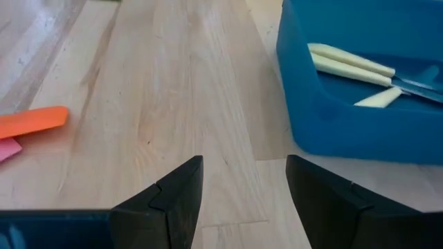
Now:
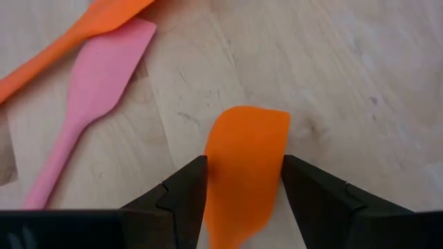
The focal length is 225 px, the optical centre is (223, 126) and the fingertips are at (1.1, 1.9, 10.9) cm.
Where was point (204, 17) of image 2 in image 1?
[61, 153]
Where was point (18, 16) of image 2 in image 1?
out of view
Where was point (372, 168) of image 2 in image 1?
out of view
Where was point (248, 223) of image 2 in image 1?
out of view
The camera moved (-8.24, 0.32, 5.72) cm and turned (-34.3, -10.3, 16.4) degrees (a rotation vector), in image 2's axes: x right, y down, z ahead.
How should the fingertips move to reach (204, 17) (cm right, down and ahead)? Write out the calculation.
Match in image 1: (61, 153)
Lens distortion: small
Corrected for the turn = (61, 153) rotated by (34.3, 10.3, -16.4) degrees = (104, 56)
Parallax in x = 104 − 204 = -100 px
Pixels from centre = 104 − 223 = -119 px
Depth = (focal length × move right − pixels from centre × move ahead) / parallax = (225 × (-8.24) − (-119) × 5.72) / (-100) = (-1854 − (-680.68)) / (-100) = -1173.32 / (-100) = 11.7 cm
Right of the camera = (x − centre x) × depth / focal length = (204 − 223) × 11.7 / 225 = -1.0 cm
Down from the camera = (y − centre y) × depth / focal length = (17 − 126) × 11.7 / 225 = -5.7 cm
Offset = (right, down, depth) − fingertips = (-1.0, -5.7, 11.7) − (1.1, 1.9, 10.9) = (-2.1, -7.6, 0.8) cm
If I closed now, would that point be between the fingertips? no
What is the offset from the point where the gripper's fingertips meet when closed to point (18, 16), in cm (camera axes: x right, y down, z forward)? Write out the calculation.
Match in image 1: out of view, so can't triangulate
Depth by eye ≈ 13.4 cm
Right of the camera = (x − centre x) × depth / focal length = (18 − 223) × 13.4 / 225 = -12.2 cm
Down from the camera = (y − centre y) × depth / focal length = (16 − 126) × 13.4 / 225 = -6.6 cm
Offset = (right, down, depth) − fingertips = (-12.2, -6.6, 13.4) − (1.1, 1.9, 10.9) = (-13.3, -8.5, 2.5) cm
If I closed now, would that point be between the fingertips? no
